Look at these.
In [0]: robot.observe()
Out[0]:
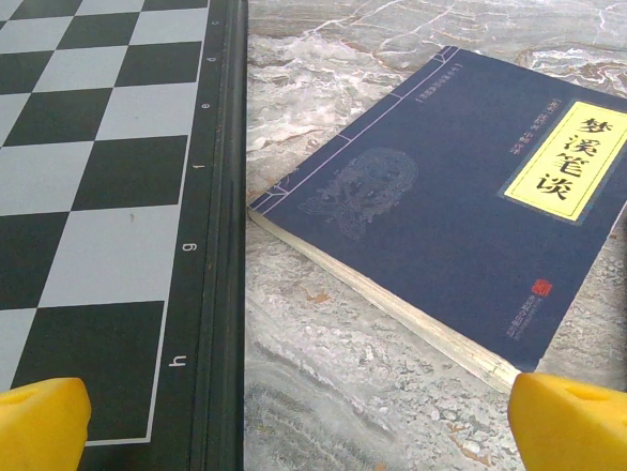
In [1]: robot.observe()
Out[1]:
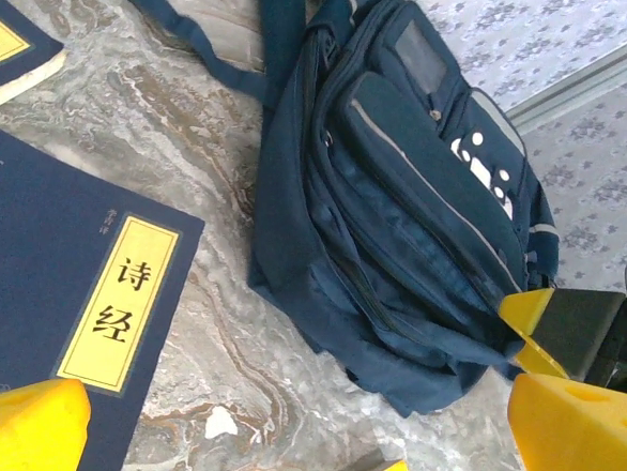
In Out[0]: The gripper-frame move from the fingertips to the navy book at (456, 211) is 2.9in to the right, 0.1in up and 4.1in forward.
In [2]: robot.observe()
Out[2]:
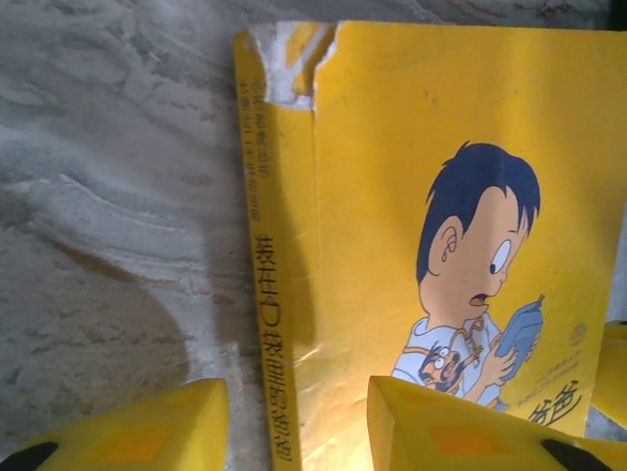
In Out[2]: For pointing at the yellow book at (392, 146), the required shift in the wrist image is up.
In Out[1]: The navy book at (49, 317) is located 6.3in from the end effector's fingertips.
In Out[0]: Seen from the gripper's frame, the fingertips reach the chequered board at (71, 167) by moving 3.4in to the left, 1.0in up and 3.6in forward.
